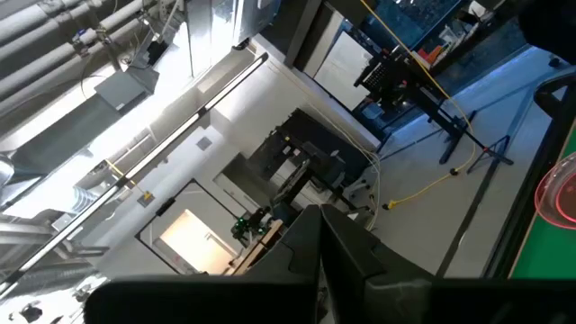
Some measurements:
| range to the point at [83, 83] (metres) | 2.48 |
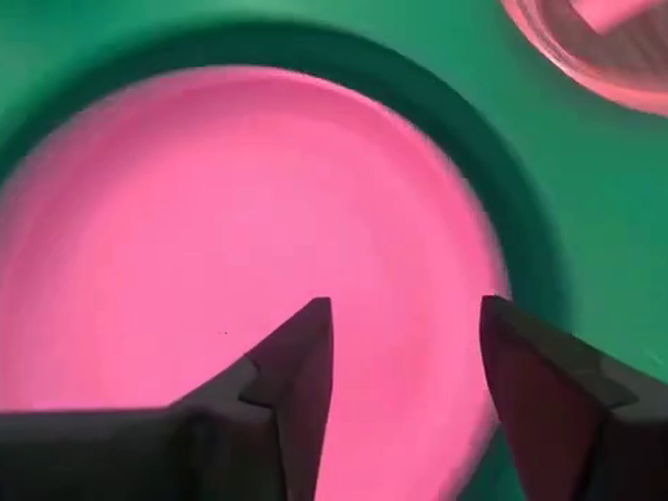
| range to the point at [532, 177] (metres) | 0.21 |
